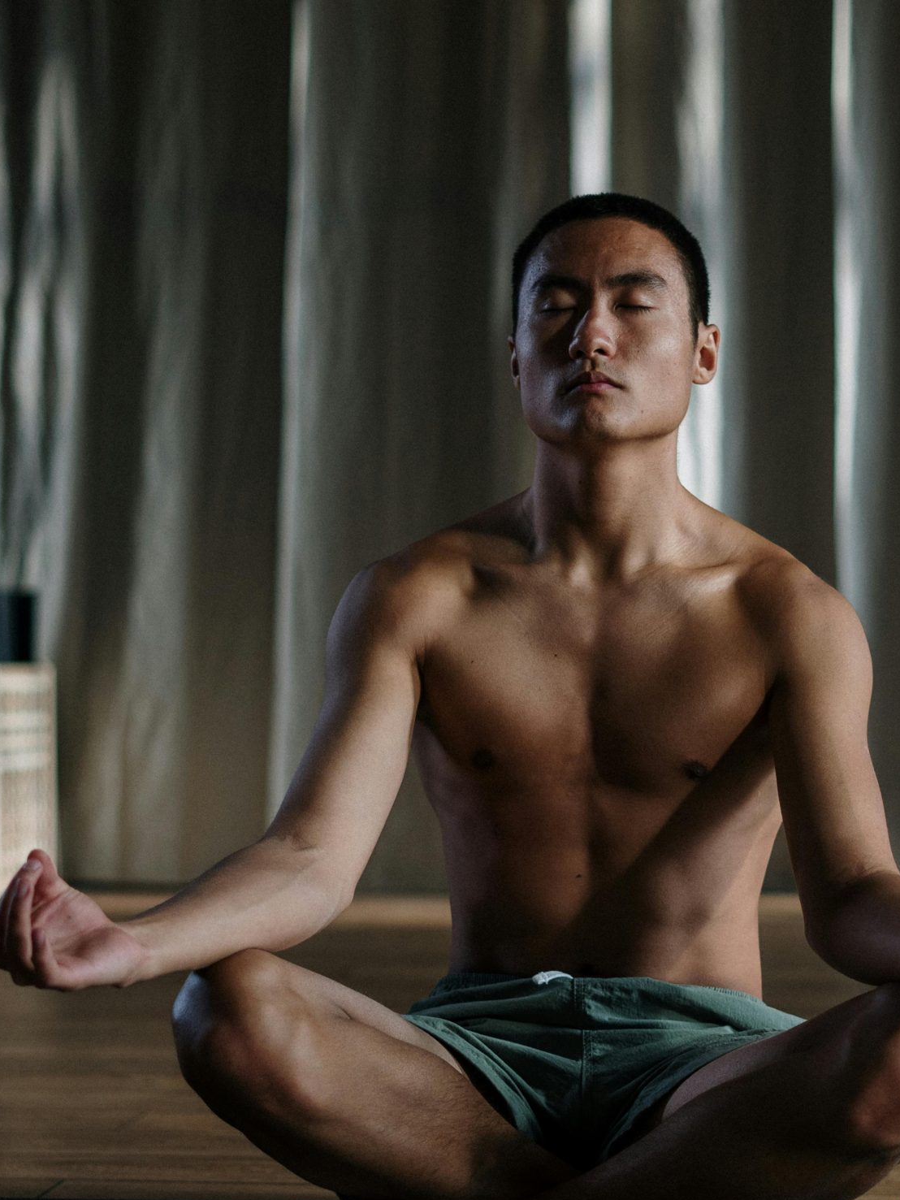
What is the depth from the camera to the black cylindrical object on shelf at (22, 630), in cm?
380.5
